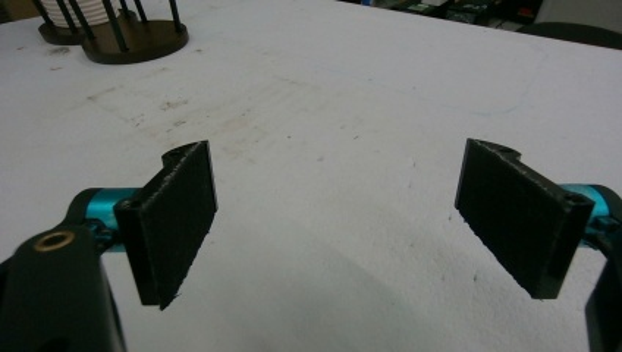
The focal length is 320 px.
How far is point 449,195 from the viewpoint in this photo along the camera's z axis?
0.544ft

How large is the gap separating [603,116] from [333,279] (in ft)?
0.736

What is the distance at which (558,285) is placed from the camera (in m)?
0.075

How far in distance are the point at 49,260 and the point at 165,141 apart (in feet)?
0.549

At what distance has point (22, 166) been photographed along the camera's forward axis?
19.6 cm

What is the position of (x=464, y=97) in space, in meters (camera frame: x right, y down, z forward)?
(0.118, -0.061, 0.242)

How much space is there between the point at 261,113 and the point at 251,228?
4.20 inches

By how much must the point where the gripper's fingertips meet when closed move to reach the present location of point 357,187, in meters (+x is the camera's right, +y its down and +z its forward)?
(0.017, -0.003, 0.061)

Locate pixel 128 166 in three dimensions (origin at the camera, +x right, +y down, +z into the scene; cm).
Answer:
(-11.1, -0.6, 19.3)

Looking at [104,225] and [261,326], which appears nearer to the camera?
[104,225]

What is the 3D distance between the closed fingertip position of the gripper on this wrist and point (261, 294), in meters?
0.051

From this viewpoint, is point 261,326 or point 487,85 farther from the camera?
point 487,85

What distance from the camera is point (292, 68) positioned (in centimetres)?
29.3

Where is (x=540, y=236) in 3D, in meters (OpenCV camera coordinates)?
(0.055, 0.014, 0.075)

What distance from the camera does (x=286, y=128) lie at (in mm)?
219

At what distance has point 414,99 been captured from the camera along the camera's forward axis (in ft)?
0.796

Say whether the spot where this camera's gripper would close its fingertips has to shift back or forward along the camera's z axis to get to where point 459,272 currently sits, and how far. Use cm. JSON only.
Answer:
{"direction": "forward", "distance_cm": 2.1}

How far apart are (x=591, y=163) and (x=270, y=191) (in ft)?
0.601

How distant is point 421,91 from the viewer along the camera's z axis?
0.825ft

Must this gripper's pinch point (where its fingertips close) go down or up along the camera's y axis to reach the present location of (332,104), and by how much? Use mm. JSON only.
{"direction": "up", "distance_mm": 63}

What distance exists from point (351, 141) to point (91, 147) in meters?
0.171

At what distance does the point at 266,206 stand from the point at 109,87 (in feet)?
0.687

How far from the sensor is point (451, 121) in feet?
0.718

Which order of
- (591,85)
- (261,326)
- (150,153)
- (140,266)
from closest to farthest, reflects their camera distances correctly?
(140,266), (261,326), (150,153), (591,85)

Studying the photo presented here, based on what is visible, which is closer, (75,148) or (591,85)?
(75,148)

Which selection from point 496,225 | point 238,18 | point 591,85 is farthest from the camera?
point 238,18

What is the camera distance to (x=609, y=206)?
0.247ft
